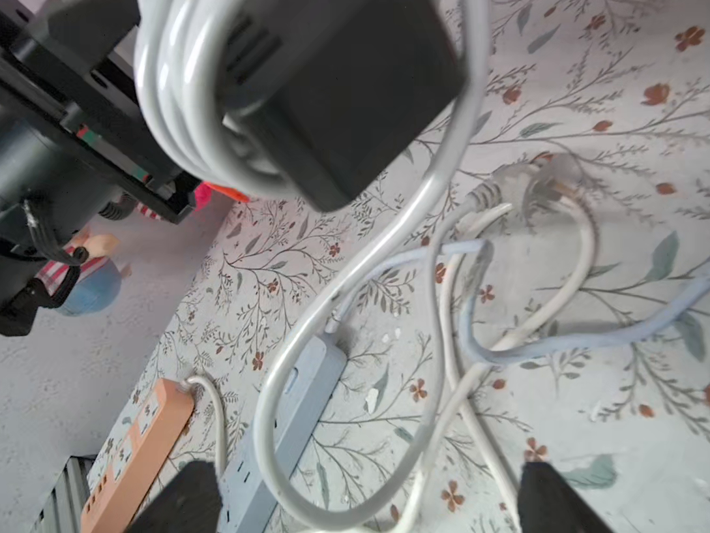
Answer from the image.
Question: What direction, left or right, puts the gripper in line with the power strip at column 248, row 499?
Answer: Left.

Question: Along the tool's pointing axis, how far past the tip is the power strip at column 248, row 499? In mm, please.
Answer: 146 mm.

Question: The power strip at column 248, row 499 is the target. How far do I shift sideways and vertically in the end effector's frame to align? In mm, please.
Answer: Left: 89 mm; down: 216 mm.

